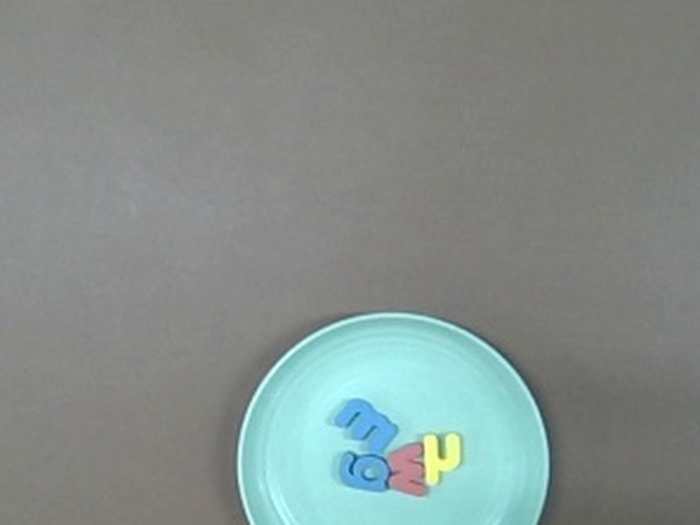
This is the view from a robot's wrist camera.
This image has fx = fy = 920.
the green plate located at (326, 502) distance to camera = 60.3 centimeters
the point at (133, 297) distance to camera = 61.5 centimeters
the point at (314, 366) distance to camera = 60.2 centimeters
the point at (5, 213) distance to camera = 61.8 centimeters
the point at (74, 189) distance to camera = 61.8 centimeters
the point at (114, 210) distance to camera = 61.7 centimeters
